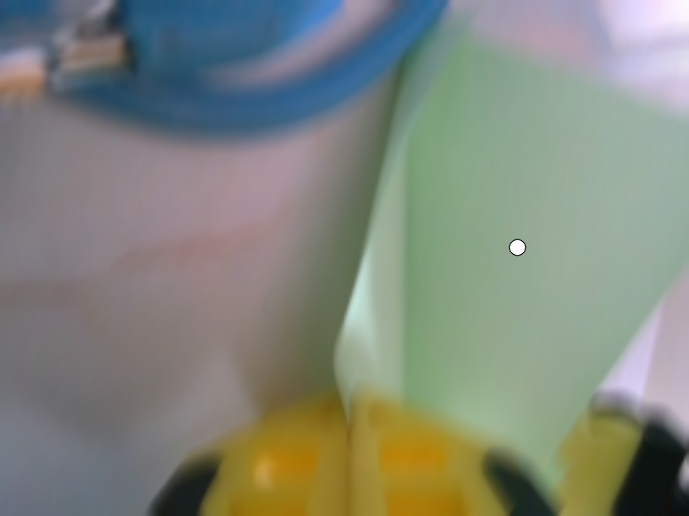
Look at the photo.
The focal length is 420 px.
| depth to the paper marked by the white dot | 4.2 inches |
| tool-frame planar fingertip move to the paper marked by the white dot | right: 1.6 inches / up: 1.1 inches |
